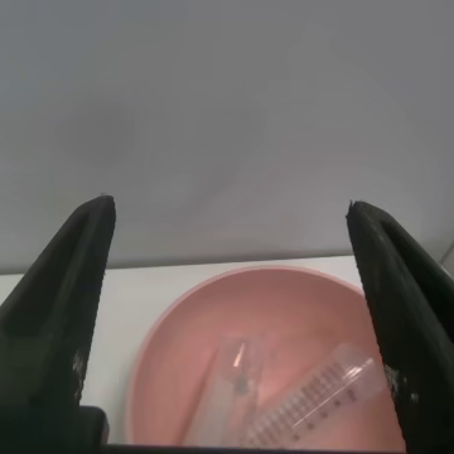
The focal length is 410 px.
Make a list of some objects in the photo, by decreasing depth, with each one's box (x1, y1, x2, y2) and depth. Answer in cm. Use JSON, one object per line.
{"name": "clear plastic tube", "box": [184, 339, 262, 446], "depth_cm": 24.6}
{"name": "pink plastic bowl", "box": [125, 266, 405, 451], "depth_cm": 24.5}
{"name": "clear plastic tube", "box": [240, 344, 386, 449], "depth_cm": 23.5}

